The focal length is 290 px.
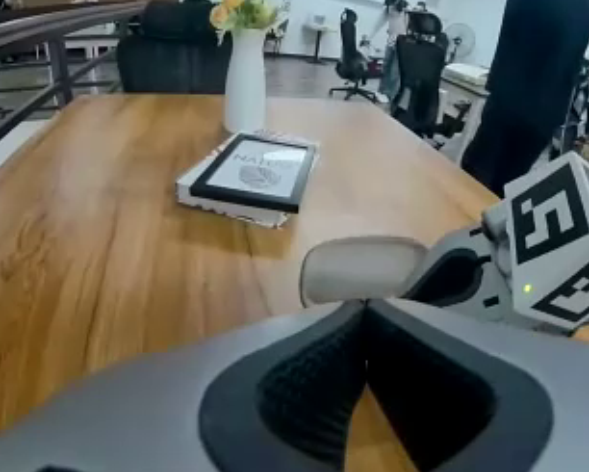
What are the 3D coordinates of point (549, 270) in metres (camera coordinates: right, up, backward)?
(0.136, -0.027, -0.125)

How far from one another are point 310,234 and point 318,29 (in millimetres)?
5809

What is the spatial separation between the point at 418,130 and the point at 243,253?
194.7 centimetres

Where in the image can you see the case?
(357, 270)

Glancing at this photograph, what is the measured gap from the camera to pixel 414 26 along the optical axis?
1.474 m

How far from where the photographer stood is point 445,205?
50.9cm

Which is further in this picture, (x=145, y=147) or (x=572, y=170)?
(x=145, y=147)

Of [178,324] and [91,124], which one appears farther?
[91,124]

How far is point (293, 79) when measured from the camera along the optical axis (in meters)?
4.138

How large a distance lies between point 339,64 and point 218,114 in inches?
120.28

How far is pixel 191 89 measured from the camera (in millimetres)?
1027

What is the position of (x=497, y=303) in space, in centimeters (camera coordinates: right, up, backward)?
(13.8, -5.4, -17.7)

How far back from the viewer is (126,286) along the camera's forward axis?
330 millimetres

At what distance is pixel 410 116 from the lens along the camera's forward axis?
1.864 metres

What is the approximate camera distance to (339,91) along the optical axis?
3728 mm

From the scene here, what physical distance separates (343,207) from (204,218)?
0.724 ft

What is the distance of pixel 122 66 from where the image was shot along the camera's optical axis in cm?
88.2

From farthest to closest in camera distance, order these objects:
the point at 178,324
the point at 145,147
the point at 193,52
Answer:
the point at 193,52, the point at 145,147, the point at 178,324
